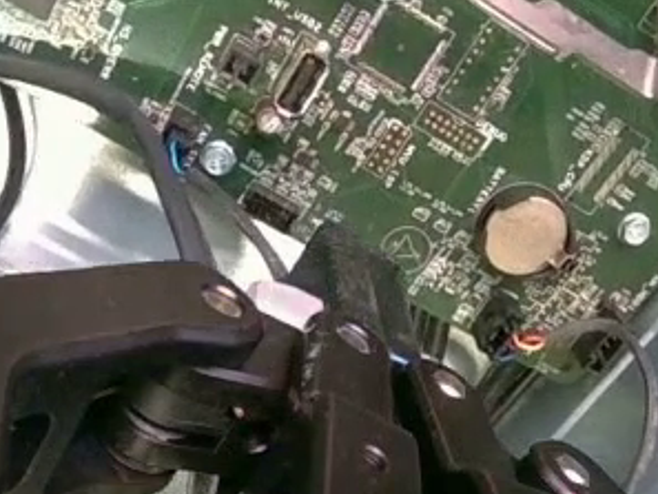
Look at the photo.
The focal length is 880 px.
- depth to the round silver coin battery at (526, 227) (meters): 0.211
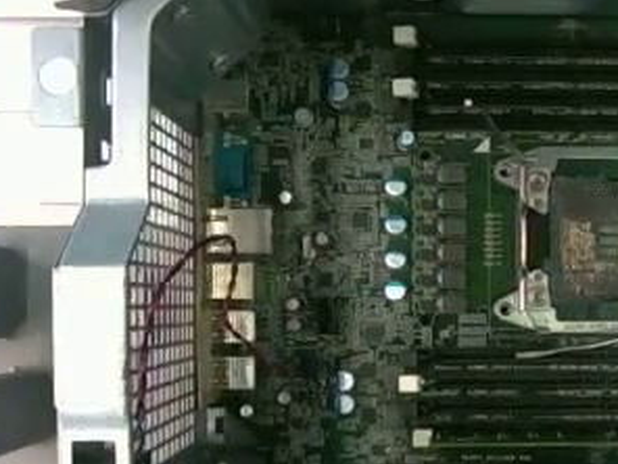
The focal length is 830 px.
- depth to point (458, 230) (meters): 0.329
